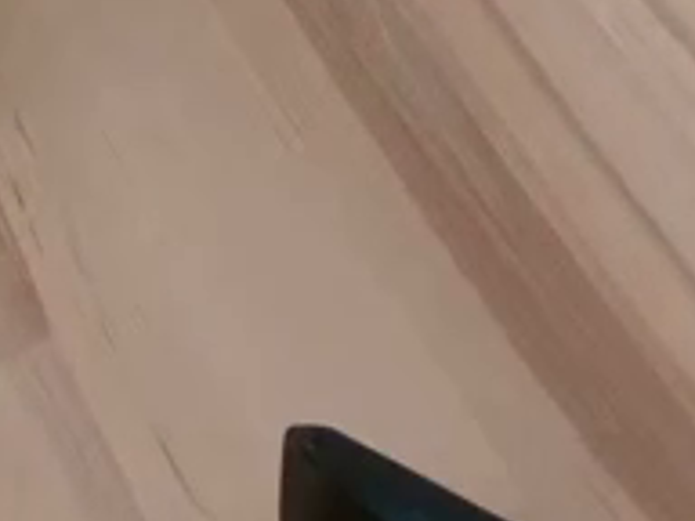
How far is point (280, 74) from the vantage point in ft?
1.22

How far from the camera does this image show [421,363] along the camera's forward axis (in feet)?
1.12

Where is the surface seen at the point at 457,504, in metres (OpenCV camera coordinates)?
(0.008, 0.018, 0.093)

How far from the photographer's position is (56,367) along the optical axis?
1.111 ft

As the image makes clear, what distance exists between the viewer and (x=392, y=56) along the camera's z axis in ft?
1.23

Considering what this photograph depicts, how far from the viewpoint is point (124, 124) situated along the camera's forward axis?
0.36 meters

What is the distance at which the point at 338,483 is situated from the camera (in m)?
0.09

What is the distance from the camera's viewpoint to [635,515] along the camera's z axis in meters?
0.33

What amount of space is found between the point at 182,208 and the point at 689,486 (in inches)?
6.10

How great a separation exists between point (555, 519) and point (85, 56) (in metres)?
0.20

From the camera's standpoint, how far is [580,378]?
0.34 metres

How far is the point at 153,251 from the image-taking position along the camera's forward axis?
351mm

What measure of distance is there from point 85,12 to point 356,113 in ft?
0.31

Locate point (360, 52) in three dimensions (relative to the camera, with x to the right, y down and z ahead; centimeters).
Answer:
(0.2, -6.4, 37.4)

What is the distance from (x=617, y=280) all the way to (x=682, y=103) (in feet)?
0.19

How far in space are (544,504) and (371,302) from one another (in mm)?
70

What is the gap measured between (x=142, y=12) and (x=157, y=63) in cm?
1.9

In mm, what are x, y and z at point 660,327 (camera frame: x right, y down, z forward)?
(80, 18, 349)
